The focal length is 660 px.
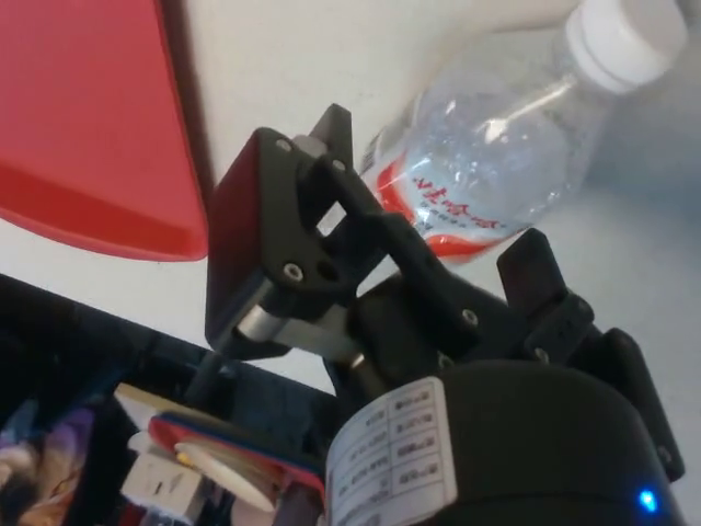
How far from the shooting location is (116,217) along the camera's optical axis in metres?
0.465

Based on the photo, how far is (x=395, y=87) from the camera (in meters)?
0.287

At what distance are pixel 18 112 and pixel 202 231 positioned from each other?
130 mm

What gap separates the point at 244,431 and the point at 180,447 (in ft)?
0.549

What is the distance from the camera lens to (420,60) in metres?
0.271

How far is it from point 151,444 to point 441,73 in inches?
54.55

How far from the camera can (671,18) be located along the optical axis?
7.38 inches

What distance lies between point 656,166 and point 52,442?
2056mm

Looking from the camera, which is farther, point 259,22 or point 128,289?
point 128,289

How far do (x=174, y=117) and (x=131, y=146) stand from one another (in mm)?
80

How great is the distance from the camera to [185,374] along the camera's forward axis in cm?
185.9

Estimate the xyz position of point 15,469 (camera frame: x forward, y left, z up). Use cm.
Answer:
(194.1, 97.3, -56.4)

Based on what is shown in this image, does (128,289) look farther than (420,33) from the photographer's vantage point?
Yes

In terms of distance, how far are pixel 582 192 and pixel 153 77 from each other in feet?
0.703

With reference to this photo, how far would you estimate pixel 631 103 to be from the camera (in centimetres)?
25.3

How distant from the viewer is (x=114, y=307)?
66.5 cm

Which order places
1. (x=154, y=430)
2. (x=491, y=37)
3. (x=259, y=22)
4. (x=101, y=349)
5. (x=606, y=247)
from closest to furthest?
(x=491, y=37) → (x=259, y=22) → (x=606, y=247) → (x=154, y=430) → (x=101, y=349)

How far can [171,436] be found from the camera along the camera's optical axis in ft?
4.408

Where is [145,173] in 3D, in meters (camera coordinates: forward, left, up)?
(0.418, 0.130, 0.063)

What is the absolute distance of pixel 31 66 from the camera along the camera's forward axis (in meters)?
0.366

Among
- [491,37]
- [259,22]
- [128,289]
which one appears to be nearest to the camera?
[491,37]

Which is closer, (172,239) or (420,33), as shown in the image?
(420,33)

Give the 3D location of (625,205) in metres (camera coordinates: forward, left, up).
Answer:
(0.299, -0.122, 0.031)
